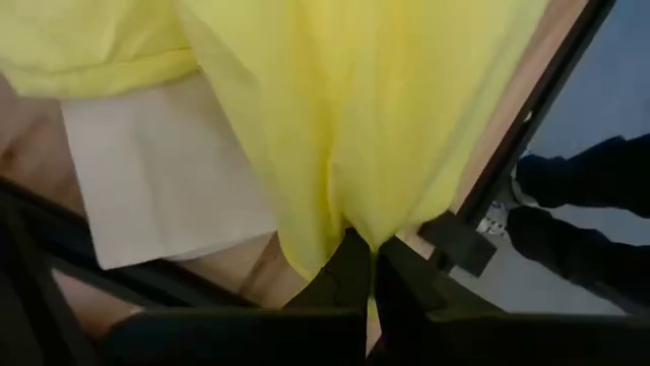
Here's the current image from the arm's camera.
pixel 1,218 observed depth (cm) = 14.1
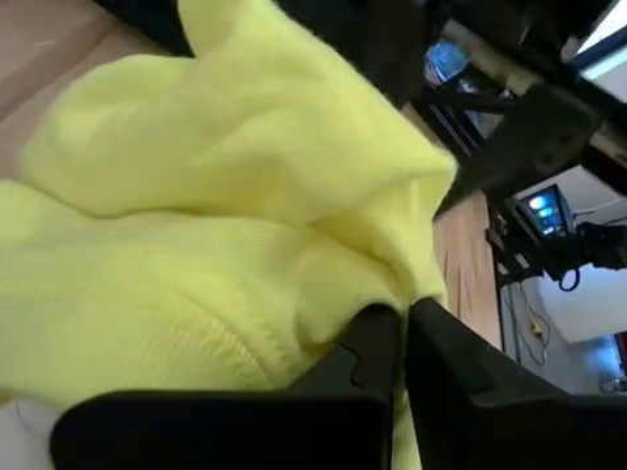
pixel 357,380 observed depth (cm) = 6.1
